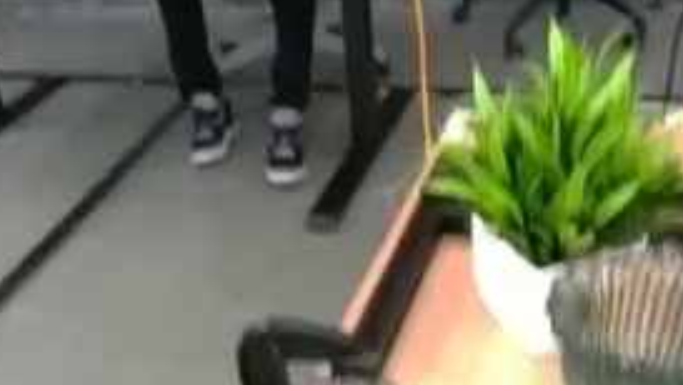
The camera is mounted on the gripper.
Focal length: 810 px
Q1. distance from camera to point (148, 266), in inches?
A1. 77.2

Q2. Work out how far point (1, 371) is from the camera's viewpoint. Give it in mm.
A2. 1672

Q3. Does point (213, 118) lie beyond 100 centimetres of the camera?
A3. yep

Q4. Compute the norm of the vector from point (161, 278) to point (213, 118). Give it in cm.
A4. 58.7

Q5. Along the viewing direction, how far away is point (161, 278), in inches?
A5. 75.5

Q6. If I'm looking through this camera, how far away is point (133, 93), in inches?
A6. 110.8

